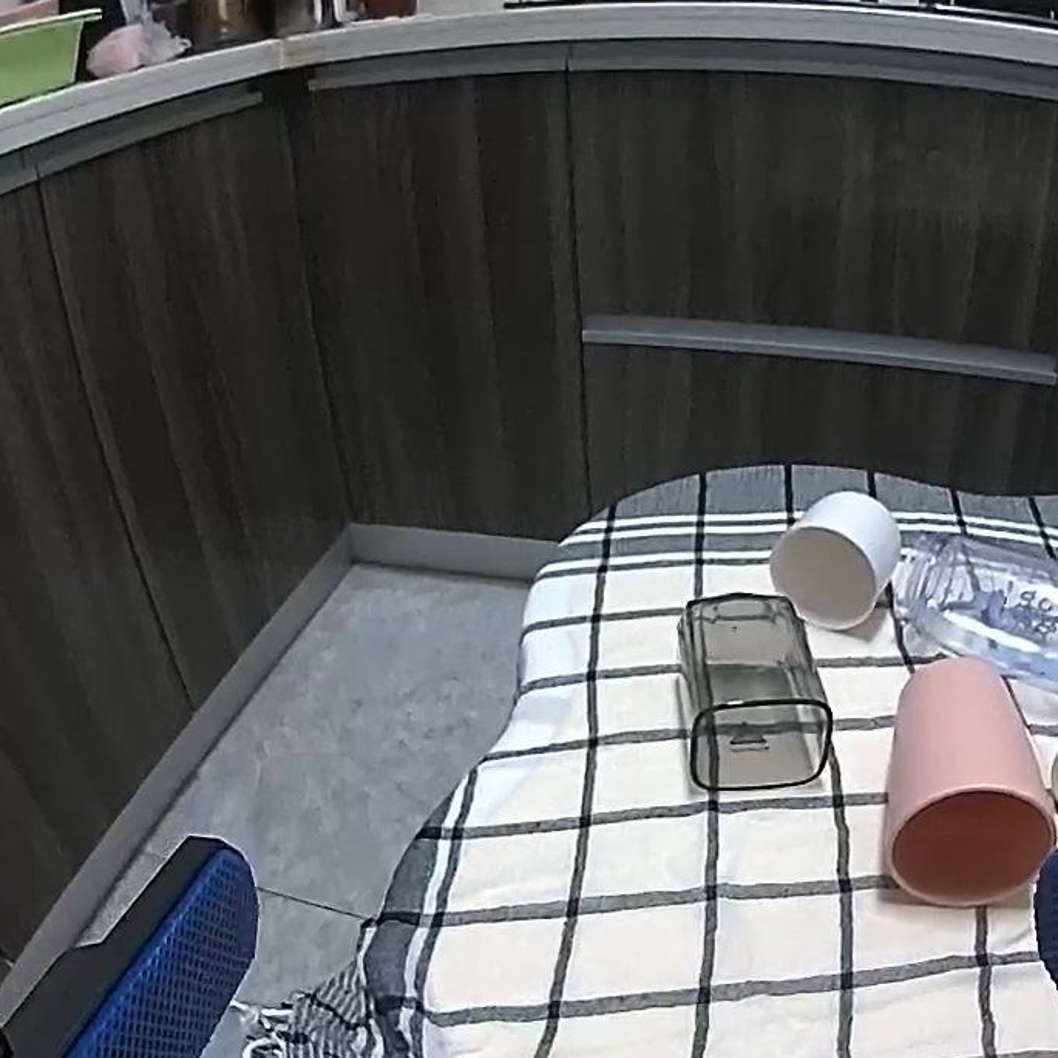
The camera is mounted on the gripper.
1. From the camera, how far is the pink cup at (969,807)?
39.0 centimetres
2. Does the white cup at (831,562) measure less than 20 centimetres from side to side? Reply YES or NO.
YES
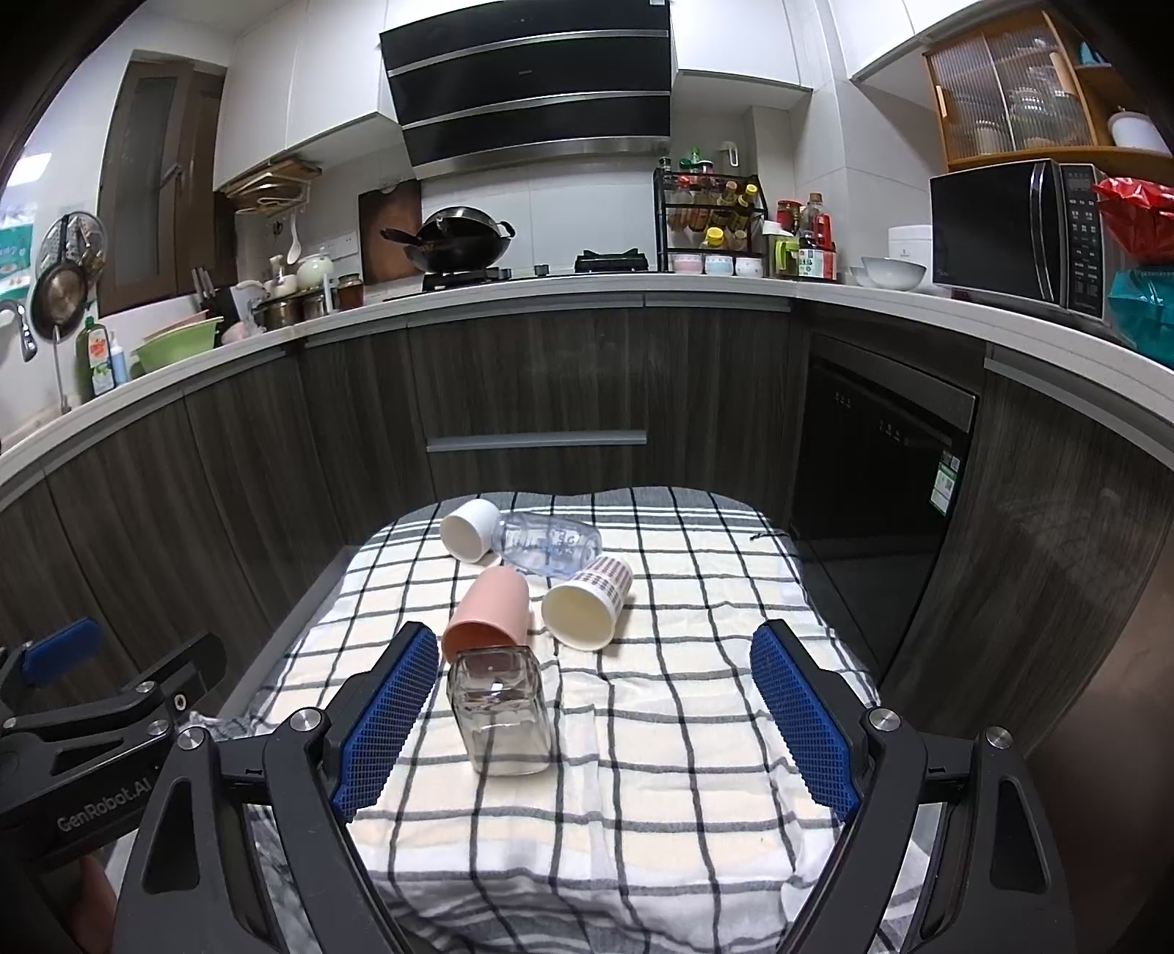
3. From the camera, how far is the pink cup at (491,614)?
37.0 centimetres
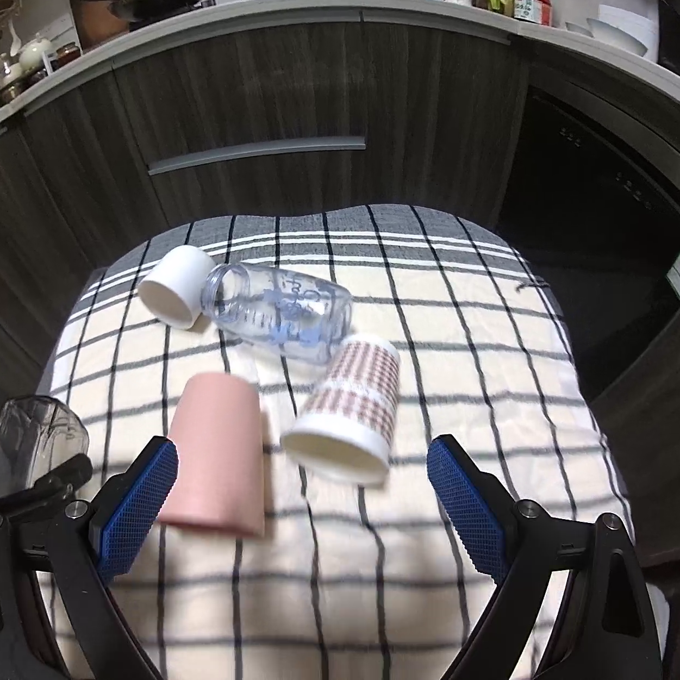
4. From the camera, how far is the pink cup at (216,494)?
16.9 centimetres
